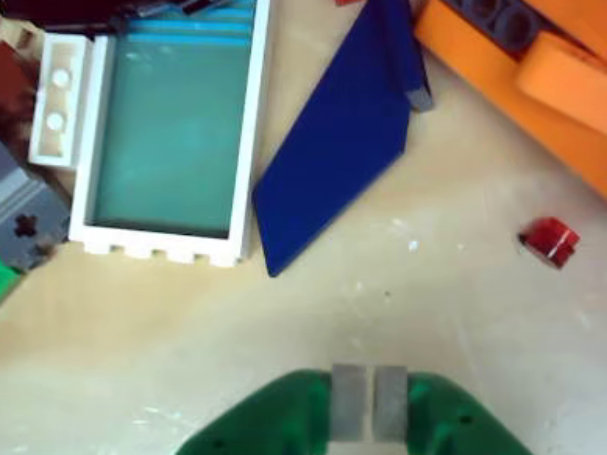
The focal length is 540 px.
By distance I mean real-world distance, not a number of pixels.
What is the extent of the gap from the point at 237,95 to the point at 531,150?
6.3 cm

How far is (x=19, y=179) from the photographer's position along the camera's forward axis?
0.11 m

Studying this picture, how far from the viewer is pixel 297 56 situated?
4.75 inches

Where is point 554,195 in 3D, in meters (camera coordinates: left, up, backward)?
(-0.052, 0.007, -0.116)

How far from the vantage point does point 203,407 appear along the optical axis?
113mm

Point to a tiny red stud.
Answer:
[550, 242]

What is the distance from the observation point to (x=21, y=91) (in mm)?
109

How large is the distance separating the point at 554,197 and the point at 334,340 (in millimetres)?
55

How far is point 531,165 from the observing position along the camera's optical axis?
0.384ft

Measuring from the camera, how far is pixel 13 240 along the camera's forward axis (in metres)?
0.11

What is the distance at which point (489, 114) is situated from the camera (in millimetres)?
119

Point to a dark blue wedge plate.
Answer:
(337, 133)

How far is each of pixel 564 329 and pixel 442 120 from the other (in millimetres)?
50

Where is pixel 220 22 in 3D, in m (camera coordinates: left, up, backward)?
(0.018, 0.044, -0.118)

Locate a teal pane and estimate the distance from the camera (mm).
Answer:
(167, 125), 117 mm

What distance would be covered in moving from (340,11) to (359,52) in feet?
0.04

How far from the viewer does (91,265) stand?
11.8cm
